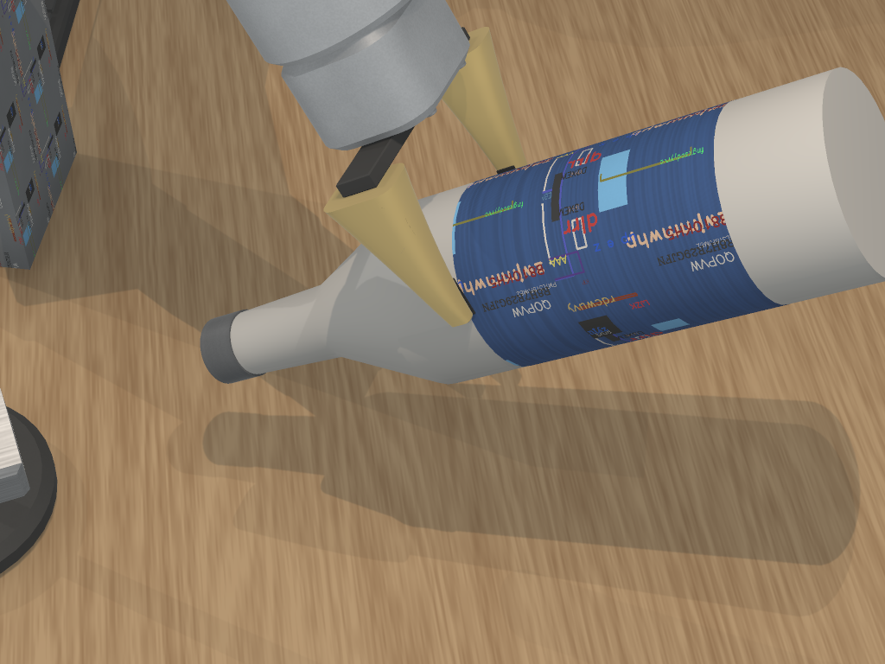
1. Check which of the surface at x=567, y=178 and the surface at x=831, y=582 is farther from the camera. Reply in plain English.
The farther one is the surface at x=831, y=582.
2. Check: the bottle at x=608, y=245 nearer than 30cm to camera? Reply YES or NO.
NO
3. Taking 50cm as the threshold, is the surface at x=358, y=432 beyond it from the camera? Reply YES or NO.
YES
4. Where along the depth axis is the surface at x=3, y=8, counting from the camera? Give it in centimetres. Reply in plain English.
82.7cm or so.
